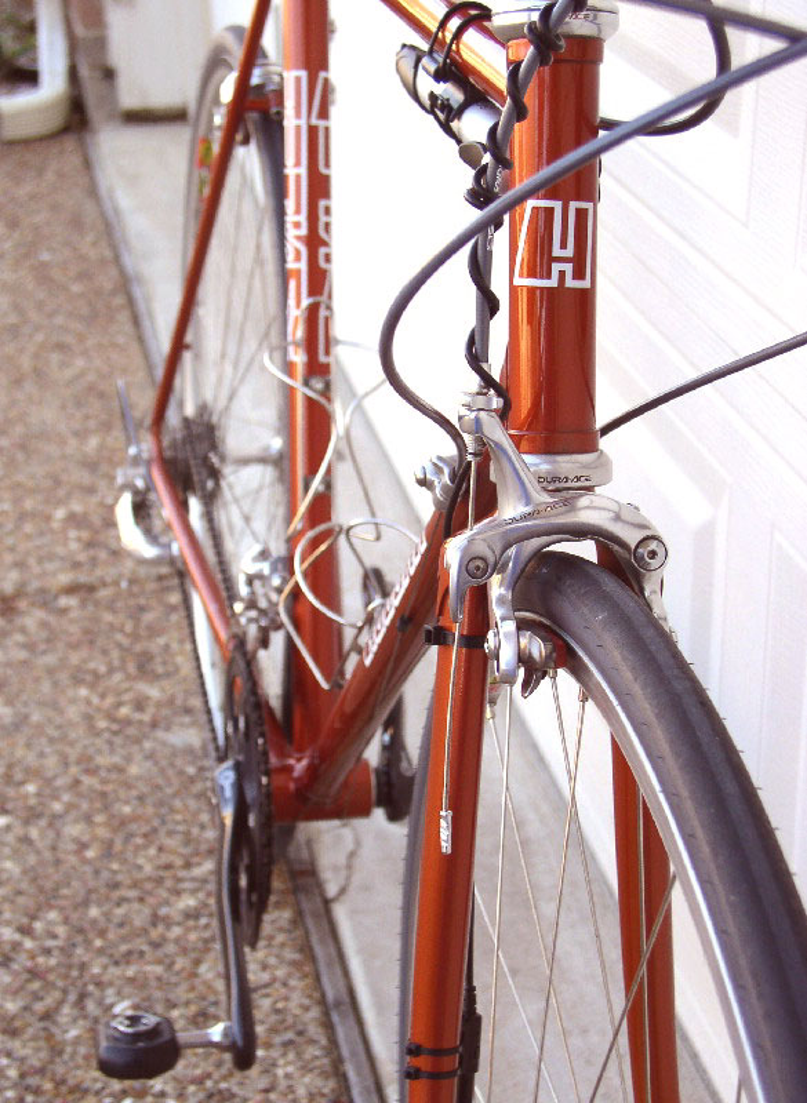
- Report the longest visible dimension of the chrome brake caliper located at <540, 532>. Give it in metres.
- ~0.114 metres
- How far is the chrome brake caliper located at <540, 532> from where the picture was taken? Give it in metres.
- ~0.832 metres
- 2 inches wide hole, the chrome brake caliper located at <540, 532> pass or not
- No
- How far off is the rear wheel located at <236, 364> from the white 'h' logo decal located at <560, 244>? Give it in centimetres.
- ~82.4 centimetres
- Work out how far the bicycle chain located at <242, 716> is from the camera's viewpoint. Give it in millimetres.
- ~1327 millimetres
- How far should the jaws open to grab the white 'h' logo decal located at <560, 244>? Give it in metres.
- ~0.030 metres
